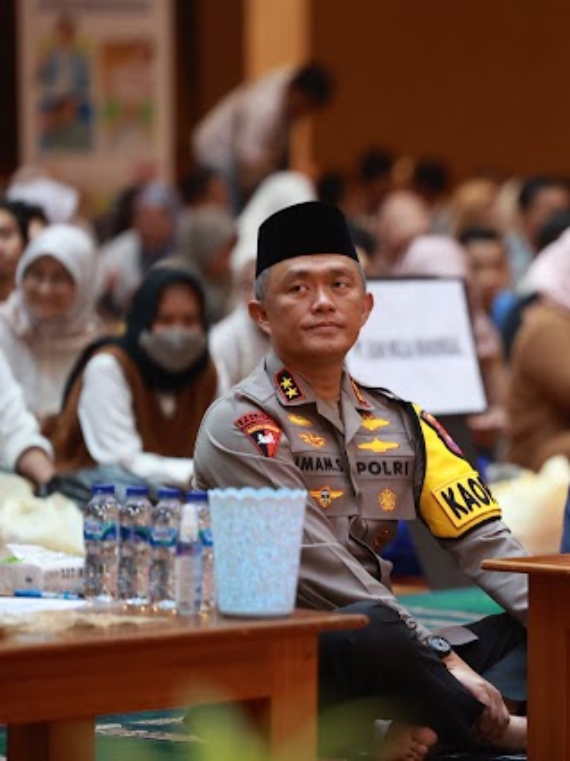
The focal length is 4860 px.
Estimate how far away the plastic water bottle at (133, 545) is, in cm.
889.1
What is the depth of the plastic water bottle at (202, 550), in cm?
869.5
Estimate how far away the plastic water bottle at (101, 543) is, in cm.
896.1
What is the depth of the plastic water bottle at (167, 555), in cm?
883.6
